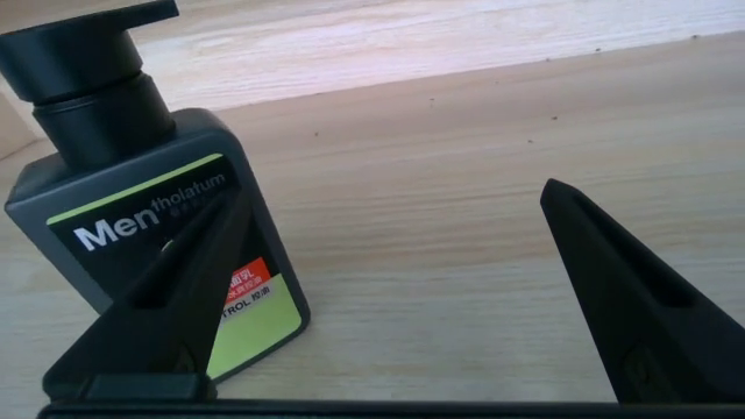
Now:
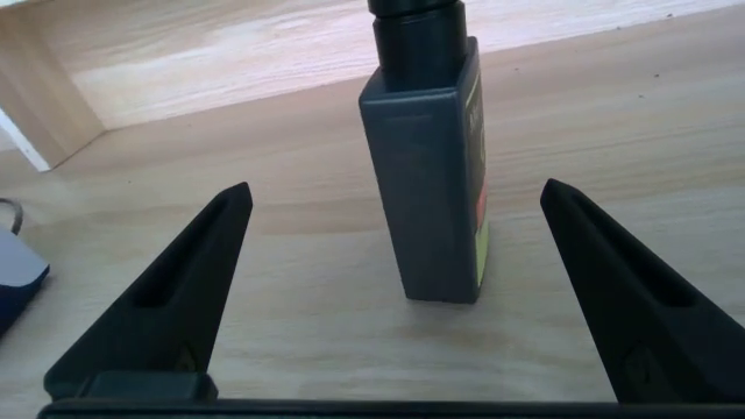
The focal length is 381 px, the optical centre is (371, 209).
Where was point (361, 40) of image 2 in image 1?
[286, 60]
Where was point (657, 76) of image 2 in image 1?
[555, 118]
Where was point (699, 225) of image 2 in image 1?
[504, 306]
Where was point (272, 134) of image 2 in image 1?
hidden
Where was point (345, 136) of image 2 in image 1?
hidden
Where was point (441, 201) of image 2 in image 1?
hidden
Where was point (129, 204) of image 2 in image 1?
[3, 228]
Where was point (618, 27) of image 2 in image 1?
[547, 58]
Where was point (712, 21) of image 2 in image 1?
[633, 60]
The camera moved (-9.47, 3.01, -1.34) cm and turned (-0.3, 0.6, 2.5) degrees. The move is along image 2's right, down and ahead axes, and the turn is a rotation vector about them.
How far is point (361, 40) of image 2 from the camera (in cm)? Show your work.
Match in image 1: (286, 60)
Lens distortion: small
Without the rotation = (286, 60) rotated by (0.3, -0.6, -2.5) degrees = (275, 61)
Parallax in x = 275 − 361 = -86 px
Pixels from centre = 275 − 371 = -96 px
Depth = (focal length × move right − pixels from centre × move ahead) / parallax = (381 × (-9.47) − (-96) × (-1.34)) / (-86) = (-3608.07 − 128.64) / (-86) = -3736.71 / (-86) = 43.5 cm
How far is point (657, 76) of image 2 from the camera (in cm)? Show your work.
Match in image 1: (555, 118)
Lens distortion: small
Without the rotation = (555, 118) rotated by (0.3, -0.6, -2.5) degrees = (546, 109)
Parallax in x = 546 − 657 = -111 px
Pixels from centre = 546 − 371 = 175 px
Depth = (focal length × move right − pixels from centre × move ahead) / parallax = (381 × (-9.47) − 175 × (-1.34)) / (-111) = (-3608.07 − (-234.5)) / (-111) = -3373.57 / (-111) = 30.4 cm
